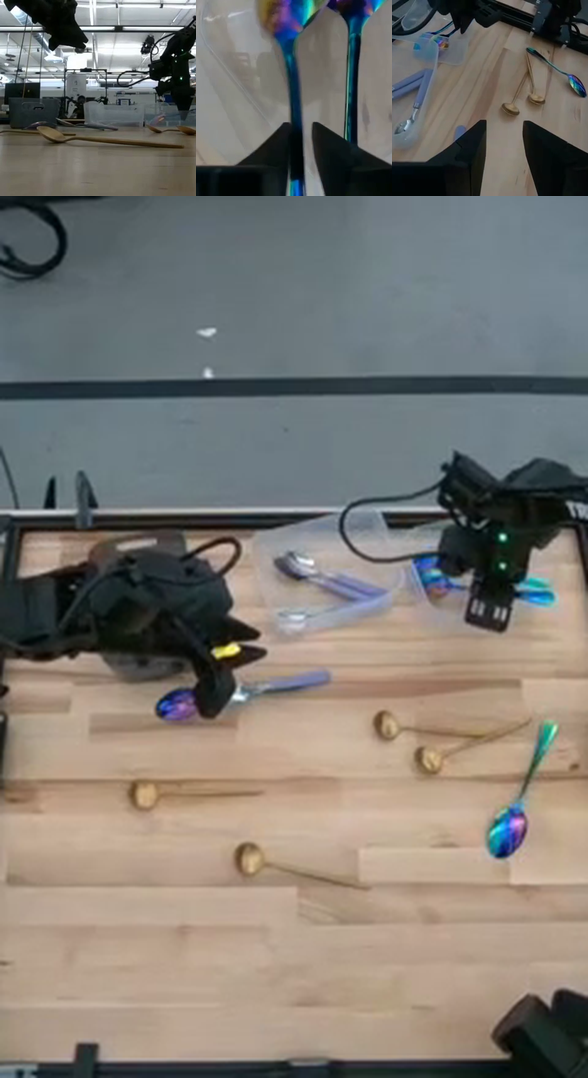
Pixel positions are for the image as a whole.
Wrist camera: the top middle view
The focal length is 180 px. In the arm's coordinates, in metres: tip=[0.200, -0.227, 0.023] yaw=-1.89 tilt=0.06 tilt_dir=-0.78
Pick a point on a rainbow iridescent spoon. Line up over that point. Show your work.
Rainbow iridescent spoon: at (287, 31)
Where the gripper would land: (303, 127)
Error right in the image ≈ -0.009 m
Error up in the image ≈ 0.056 m
Image right, in the arm's axes = (cos(yaw), sin(yaw)) = (cos(-1.89), sin(-1.89)) = (-0.314, -0.949)
Image up, in the arm's axes = (-sin(yaw), cos(yaw)) = (0.949, -0.314)
Move = error right × image right + error up × image up = -0.009 × (-0.314, -0.949) + 0.056 × (0.949, -0.314) = (0.056, -0.009) m
New position = tip + move = (0.200, -0.227) + (0.056, -0.009) = (0.256, -0.236) m
Length of the move = √(0.056² + (-0.009)²) = 0.057 m
Lined up to begin with (within 0.02 m)? 0.057 ≥ 0.02, so no
